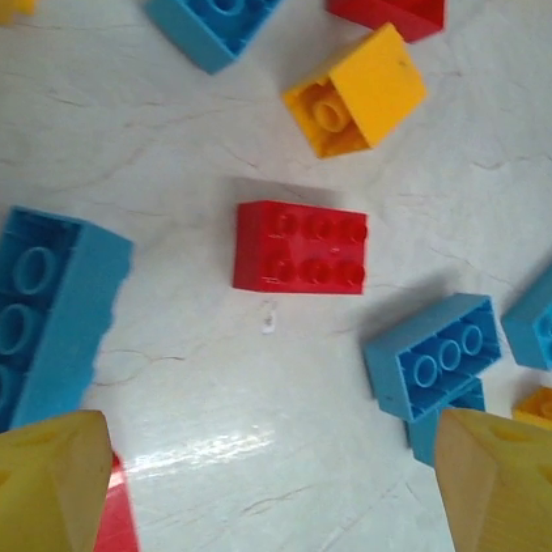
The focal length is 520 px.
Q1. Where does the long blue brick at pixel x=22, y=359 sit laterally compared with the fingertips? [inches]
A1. 2.6 in left

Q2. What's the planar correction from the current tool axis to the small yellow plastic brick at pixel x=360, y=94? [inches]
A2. 1.3 in right and 1.6 in up

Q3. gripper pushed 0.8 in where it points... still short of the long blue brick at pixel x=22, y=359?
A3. yes

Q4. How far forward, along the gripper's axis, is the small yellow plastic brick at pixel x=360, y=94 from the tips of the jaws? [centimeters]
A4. 11.8 cm

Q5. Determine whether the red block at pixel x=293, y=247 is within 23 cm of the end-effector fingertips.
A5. yes

